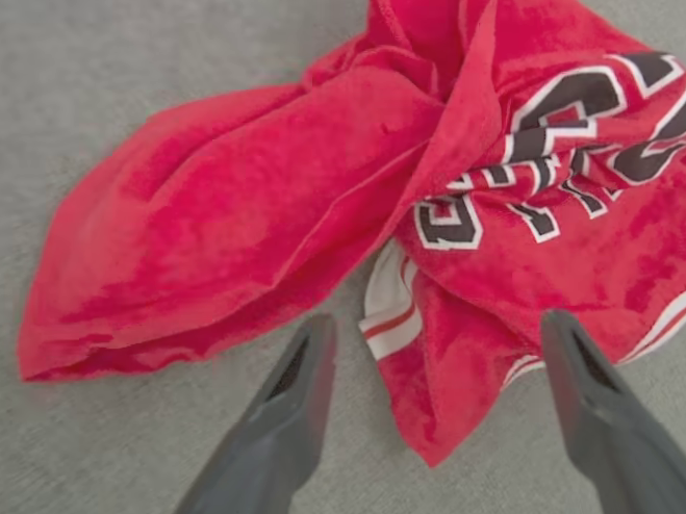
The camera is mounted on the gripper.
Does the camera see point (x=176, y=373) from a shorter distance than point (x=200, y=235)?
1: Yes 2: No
2: No
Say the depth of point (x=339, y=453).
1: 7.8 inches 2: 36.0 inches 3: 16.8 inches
1: 7.8 inches
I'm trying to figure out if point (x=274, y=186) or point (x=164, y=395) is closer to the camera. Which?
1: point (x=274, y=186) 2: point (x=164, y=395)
1: point (x=274, y=186)
